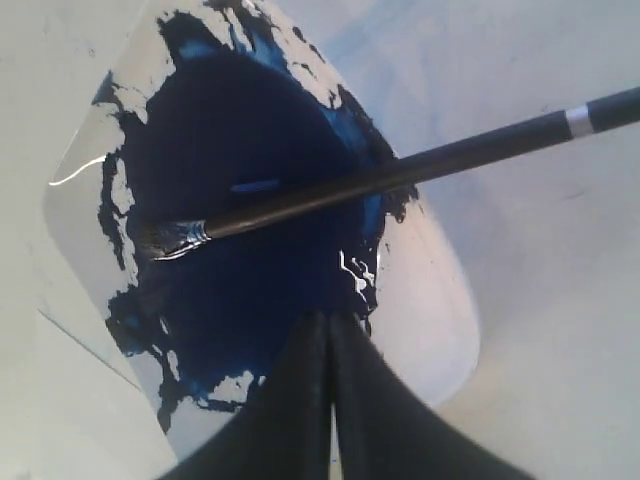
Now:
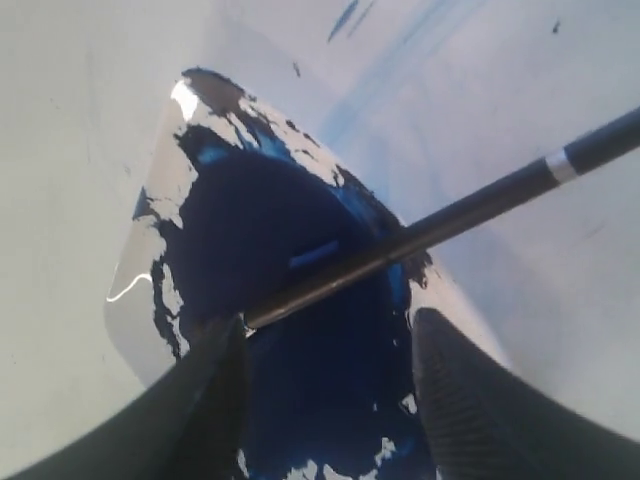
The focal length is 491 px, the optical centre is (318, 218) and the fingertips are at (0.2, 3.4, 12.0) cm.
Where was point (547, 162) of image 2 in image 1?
[566, 115]
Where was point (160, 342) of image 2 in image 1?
[102, 239]
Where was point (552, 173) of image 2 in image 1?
[569, 126]
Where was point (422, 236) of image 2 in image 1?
[415, 171]
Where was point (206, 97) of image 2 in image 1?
out of view
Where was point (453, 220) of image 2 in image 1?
[451, 159]
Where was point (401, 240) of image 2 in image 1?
[392, 172]
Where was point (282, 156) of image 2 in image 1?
[276, 66]
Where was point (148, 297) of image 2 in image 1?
[95, 190]
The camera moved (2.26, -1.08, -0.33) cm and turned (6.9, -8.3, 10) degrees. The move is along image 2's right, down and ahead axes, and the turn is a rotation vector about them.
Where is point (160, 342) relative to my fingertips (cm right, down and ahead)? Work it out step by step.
Match in image 1: (102, 239)
Lens distortion: small
Without the rotation = (102, 239) rotated by (-6.9, 8.3, -10) degrees = (191, 326)
Shift in x = 191 - 160 = 31 px
Pixels from centre = 191 - 318 = -127 px
Depth = (focal length * move right - pixels from centre * move ahead) / shift = (491 * 2.26 - (-127) * (-0.33)) / 31 = (1109.66 - 41.91) / 31 = 1067.75 / 31 = 34.4 cm
Right of the camera: about -11.0 cm
Down from the camera: about 8.6 cm
Offset = (right, down, depth) - fingertips = (-11.0, 8.6, 34.4) - (0.2, 3.4, 12.0) = (-11.2, 5.2, 22.4) cm
Would closing now pinch that exact spot? no
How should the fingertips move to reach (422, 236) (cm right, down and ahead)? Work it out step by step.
Match in image 1: (415, 171)
Lens distortion: small
Without the rotation = (415, 171) rotated by (-6.9, 8.3, -10) degrees = (486, 206)
Shift in x = 486 - 422 = 64 px
Pixels from centre = 486 - 318 = 168 px
Depth = (focal length * move right - pixels from centre * move ahead) / shift = (491 * 2.26 - 168 * (-0.33)) / 64 = (1109.66 - (-55.44)) / 64 = 1165.1 / 64 = 18.2 cm
Right of the camera = (x - centre x) * depth / focal length = (422 - 318) * 18.2 / 491 = 3.9 cm
Down from the camera = (y - centre y) * depth / focal length = (236 - 218) * 18.2 / 491 = 0.7 cm
Offset = (right, down, depth) - fingertips = (3.9, 0.7, 18.2) - (0.2, 3.4, 12.0) = (3.7, -2.7, 6.2) cm
Would closing now pinch that exact spot? no
